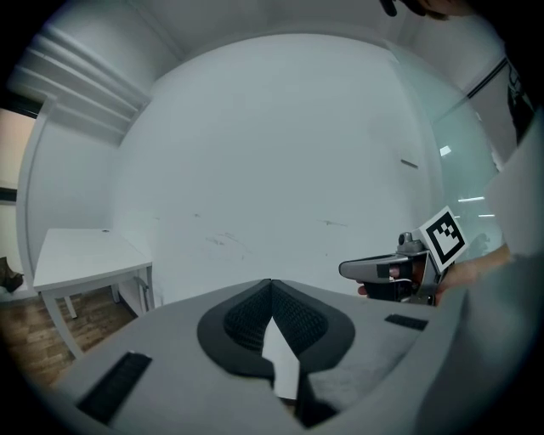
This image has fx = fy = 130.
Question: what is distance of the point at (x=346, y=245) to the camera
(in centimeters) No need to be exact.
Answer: 36 centimeters or so.

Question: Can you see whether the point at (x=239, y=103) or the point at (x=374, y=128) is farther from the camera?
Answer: the point at (x=239, y=103)

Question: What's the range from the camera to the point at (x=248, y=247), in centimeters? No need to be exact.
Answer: 43 centimeters from the camera.

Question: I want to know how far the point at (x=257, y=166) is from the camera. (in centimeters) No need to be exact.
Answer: Close to 43 centimeters.

